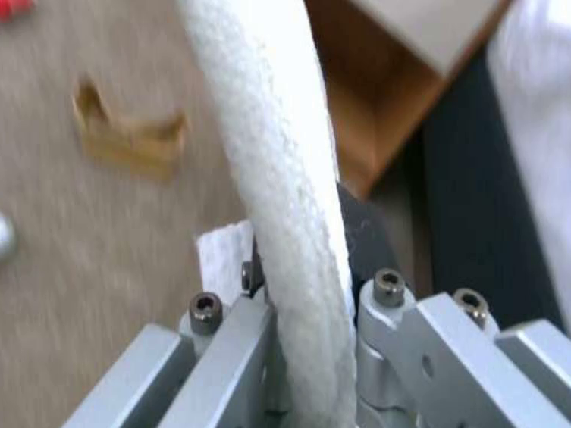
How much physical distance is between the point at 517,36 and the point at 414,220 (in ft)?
1.375

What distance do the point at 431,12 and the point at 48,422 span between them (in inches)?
27.20

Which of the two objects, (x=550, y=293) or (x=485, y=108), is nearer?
(x=550, y=293)

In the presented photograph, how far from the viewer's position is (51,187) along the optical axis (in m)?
0.523

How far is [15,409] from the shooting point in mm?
399

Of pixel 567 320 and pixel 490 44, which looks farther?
pixel 490 44

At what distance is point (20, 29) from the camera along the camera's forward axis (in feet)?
2.010

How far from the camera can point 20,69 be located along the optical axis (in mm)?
581

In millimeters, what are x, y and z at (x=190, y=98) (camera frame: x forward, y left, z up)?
(738, 192, 176)

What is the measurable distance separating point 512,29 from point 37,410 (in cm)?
72.9

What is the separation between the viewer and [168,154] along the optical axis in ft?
1.870

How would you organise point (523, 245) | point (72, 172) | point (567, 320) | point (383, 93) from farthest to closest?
1. point (383, 93)
2. point (72, 172)
3. point (523, 245)
4. point (567, 320)

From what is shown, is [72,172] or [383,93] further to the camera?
[383,93]

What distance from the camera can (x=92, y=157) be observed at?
0.561 meters

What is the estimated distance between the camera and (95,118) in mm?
537

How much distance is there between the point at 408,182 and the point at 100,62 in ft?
2.376

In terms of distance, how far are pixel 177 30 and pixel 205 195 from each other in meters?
0.341

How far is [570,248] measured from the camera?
379 mm

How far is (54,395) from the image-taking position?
0.422 metres

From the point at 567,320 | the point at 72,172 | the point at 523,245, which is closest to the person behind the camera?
the point at 567,320

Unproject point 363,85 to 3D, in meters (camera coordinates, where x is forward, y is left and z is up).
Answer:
(0.946, -0.202, 0.248)

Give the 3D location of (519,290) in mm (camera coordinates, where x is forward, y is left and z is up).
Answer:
(426, -268, -66)

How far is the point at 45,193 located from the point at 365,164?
0.605m
